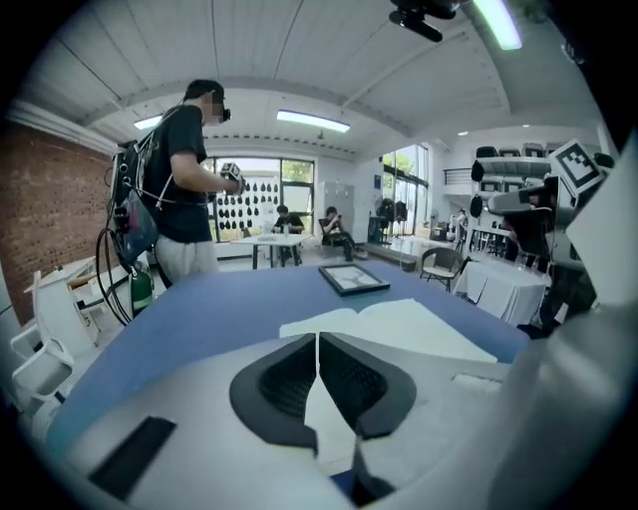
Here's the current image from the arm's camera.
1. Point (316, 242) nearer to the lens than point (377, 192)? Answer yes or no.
Yes.
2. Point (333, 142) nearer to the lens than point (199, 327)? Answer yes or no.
No.
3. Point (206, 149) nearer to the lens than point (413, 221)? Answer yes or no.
Yes.
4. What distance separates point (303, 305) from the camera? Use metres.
About 0.34 metres.
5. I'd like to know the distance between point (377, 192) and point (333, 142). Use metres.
About 2.29 metres.
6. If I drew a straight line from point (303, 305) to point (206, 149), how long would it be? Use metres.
About 4.47 metres.
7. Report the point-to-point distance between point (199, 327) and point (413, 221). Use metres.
About 7.72 metres.
